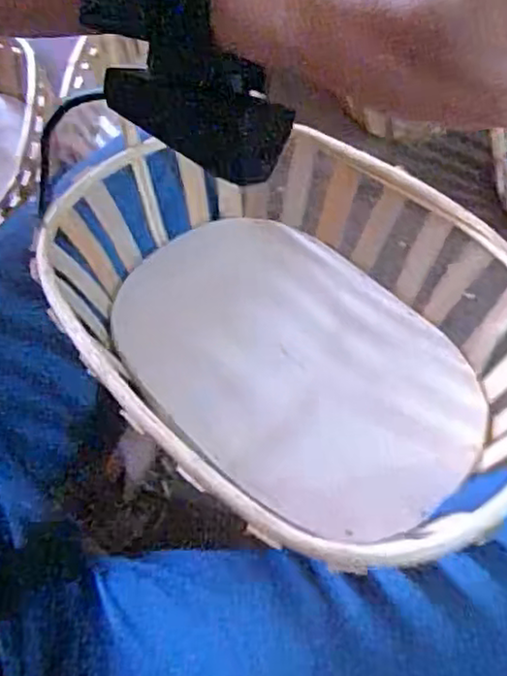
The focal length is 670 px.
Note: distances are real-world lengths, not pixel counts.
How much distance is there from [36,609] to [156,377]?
0.18 m

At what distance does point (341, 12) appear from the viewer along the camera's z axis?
6.83 inches

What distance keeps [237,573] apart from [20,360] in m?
0.22

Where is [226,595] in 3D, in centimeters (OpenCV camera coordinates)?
(-1.6, 15.3, 44.6)

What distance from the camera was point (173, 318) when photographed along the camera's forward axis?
0.58 metres

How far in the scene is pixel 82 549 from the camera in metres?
0.46

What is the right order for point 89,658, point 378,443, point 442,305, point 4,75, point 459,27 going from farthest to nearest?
point 4,75, point 442,305, point 378,443, point 89,658, point 459,27

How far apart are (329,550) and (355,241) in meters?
0.32

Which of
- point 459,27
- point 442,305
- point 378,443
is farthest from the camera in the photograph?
point 442,305

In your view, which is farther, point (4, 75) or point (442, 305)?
point (4, 75)

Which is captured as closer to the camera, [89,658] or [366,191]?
[89,658]

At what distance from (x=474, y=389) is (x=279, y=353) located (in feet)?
0.52

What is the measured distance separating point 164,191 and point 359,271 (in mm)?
193

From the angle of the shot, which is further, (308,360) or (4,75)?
(4,75)

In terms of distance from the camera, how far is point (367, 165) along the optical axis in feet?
1.84

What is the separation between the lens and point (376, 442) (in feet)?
1.69

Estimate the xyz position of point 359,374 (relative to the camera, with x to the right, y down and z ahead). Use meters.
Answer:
(0.085, 0.025, 0.546)

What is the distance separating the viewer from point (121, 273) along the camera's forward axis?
0.60 metres

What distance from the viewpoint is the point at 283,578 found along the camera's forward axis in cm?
44.6

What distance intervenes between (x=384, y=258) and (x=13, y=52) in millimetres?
729

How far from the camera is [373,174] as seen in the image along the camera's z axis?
0.56 m

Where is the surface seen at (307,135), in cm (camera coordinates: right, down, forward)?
(4.9, -18.3, 57.2)

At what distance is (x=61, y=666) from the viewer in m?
0.42
